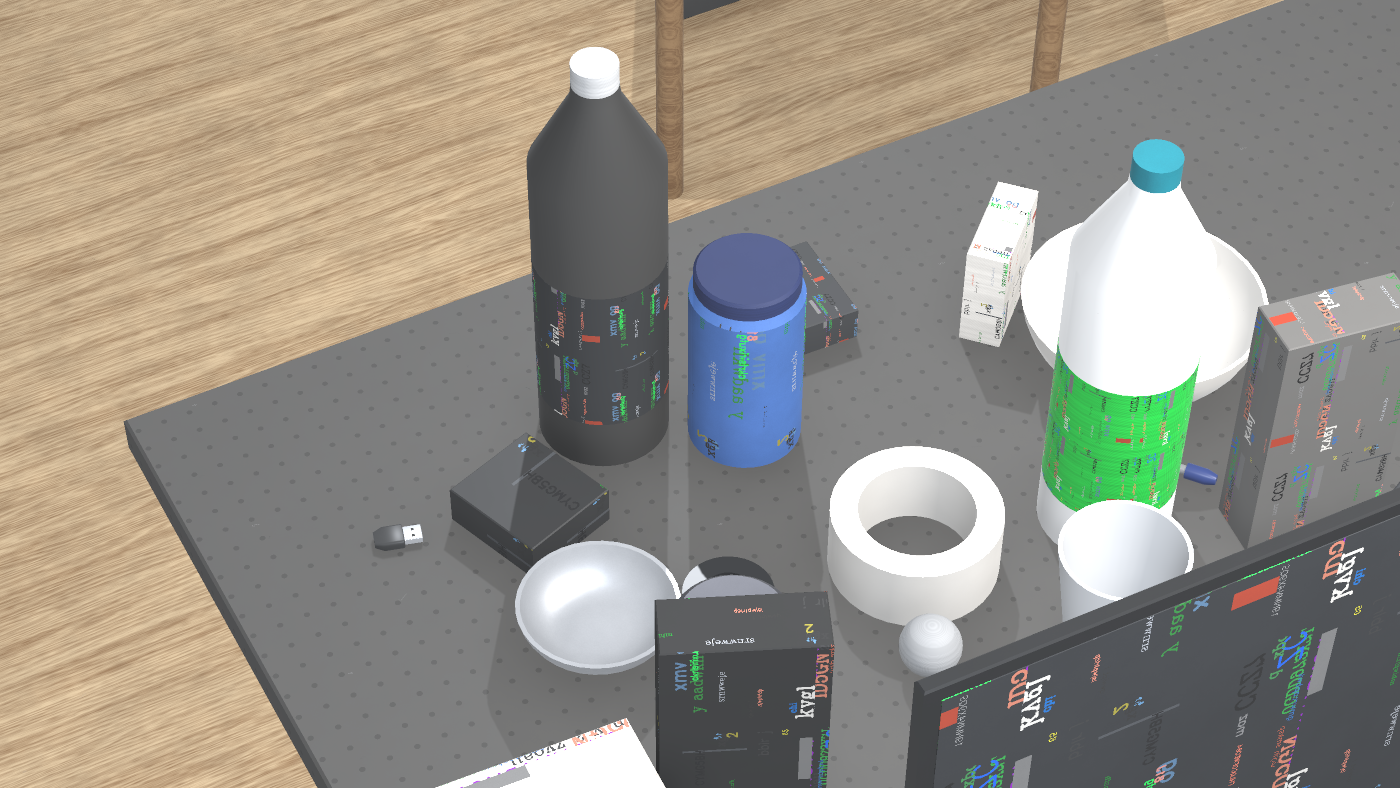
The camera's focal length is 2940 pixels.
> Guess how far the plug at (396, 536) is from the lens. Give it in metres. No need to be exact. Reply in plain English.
Somewhere near 1.9 m.
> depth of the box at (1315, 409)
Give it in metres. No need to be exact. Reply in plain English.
About 1.8 m.
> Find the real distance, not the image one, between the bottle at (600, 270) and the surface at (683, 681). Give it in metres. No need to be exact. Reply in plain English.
The distance is about 0.3 m.
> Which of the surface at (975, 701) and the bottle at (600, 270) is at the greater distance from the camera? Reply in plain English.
It would be the bottle at (600, 270).
